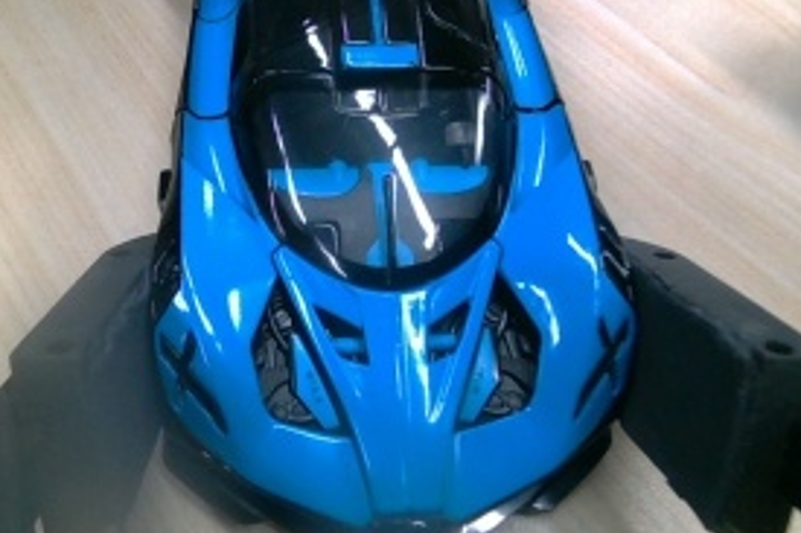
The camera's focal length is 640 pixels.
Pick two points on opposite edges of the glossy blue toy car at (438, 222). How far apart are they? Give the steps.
Real size ≈ 5.6 cm
Edge pixels: (161, 222), (607, 222)
Apparent size = 607 − 161 = 446 px
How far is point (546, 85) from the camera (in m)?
0.089
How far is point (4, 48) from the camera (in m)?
0.144
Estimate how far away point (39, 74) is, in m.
0.140
